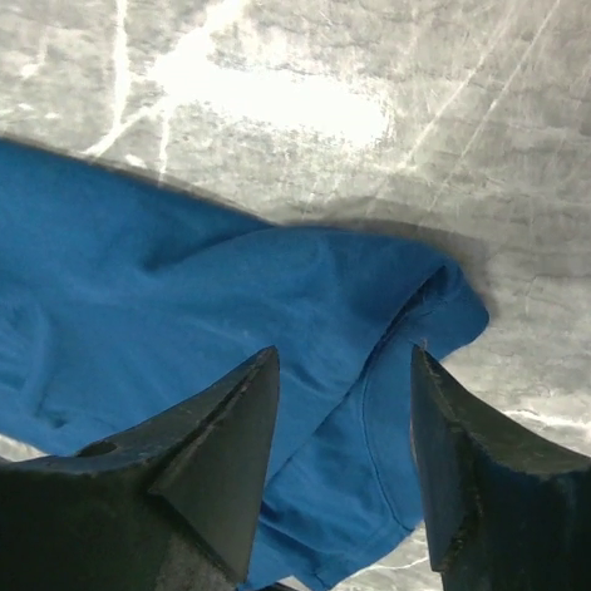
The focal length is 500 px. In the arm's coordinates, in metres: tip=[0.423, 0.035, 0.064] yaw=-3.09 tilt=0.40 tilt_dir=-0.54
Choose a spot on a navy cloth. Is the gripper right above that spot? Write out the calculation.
Navy cloth: at (108, 291)
Where the gripper would land: (385, 281)
Offset right in the picture ≈ -0.139 m
Offset up in the picture ≈ -0.036 m
Picture right, in the arm's axes = (cos(yaw), sin(yaw)) = (cos(-3.09), sin(-3.09)) = (-0.999, -0.052)
Picture up, in the arm's axes = (-sin(yaw), cos(yaw)) = (0.052, -0.999)
Move = offset right × picture right + offset up × picture up = -0.139 × (-0.999, -0.052) + (-0.036) × (0.052, -0.999) = (0.137, 0.043) m
Goal = tip + move = (0.423, 0.035) + (0.137, 0.043) = (0.560, 0.078) m
Length of the move = √(0.137² + 0.043²) = 0.144 m
Lined up (within 0.02 m)? 0.144 ≥ 0.02, so no
